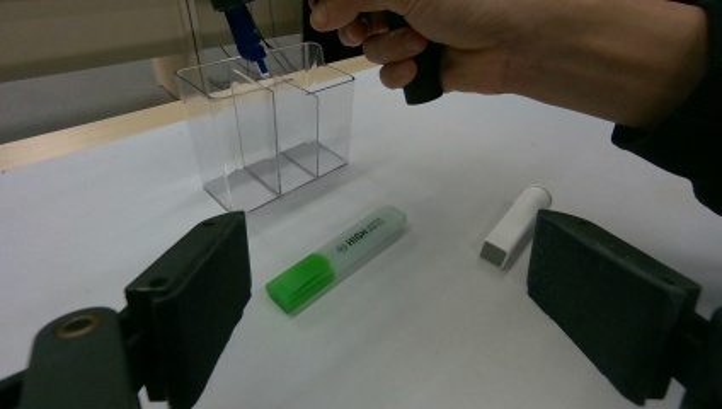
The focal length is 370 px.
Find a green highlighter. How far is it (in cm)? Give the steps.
Pixel: (332, 263)
Opposite edges: (328, 243), (350, 274)
Size in pixels = √((350 − 328)² + (274 − 243)²) = 38 px
Real size ≈ 2.6 cm
Depth = focal length × real size / size in pixels = 370 × 2.6 / 38 = 25.3 cm
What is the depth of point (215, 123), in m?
0.246
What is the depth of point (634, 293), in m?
0.065
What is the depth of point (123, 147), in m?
0.361
